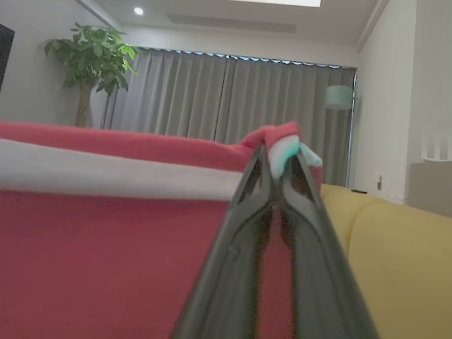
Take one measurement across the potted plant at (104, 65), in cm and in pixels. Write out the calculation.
Physical size ≈ 75.3 cm
Edge pixels: (64, 83), (136, 52)
Size in pixels = √((136 − 64)² + (83 − 52)²) = 78 px
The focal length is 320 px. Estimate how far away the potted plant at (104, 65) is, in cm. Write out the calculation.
Distance = focal length × physical size ÷ size in pixels = 320 × 75.3 ÷ 78 = 308.9 cm
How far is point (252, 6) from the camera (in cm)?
331.0
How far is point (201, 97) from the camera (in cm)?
389.8
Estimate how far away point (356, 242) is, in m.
1.42
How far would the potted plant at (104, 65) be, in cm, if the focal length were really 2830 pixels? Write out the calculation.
Distance = focal length × physical size ÷ size in pixels = 2830 × 75.3 ÷ 78 = 2732.0 cm
